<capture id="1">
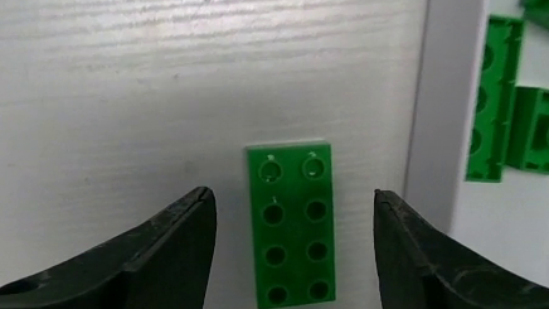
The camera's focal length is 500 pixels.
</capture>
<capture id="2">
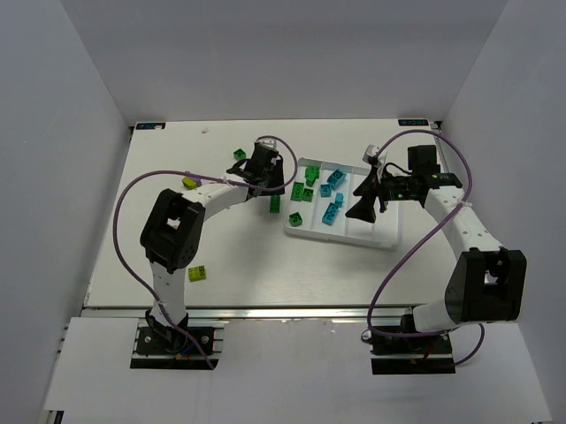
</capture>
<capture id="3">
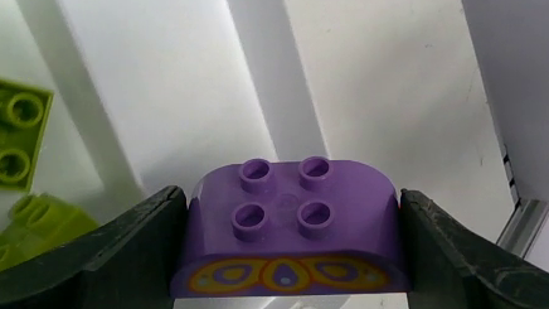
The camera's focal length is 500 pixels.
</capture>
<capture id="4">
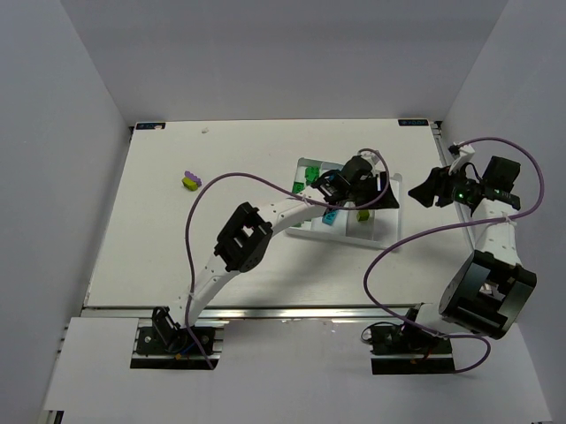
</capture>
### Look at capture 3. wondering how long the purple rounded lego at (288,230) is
0.05 m.

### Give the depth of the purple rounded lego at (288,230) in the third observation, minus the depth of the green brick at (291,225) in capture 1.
-0.06 m.

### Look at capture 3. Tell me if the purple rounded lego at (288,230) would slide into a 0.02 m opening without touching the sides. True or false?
False.

